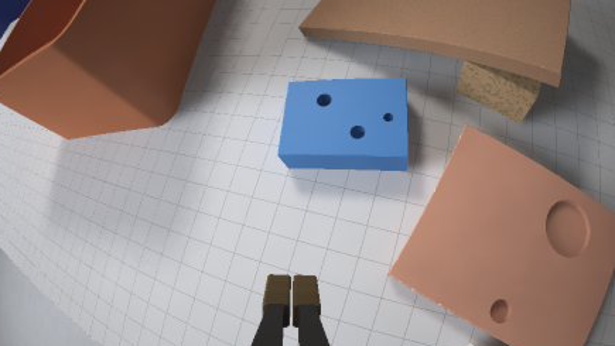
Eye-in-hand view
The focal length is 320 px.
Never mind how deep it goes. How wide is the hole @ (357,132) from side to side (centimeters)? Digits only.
0.8
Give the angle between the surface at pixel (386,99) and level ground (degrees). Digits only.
0
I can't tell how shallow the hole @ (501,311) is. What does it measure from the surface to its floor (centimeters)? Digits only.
0.5
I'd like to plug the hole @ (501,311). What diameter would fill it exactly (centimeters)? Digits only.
1.2
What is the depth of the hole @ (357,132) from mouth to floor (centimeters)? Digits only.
0.7
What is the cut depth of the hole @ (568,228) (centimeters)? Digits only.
0.4
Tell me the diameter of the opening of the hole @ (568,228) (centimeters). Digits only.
3.2
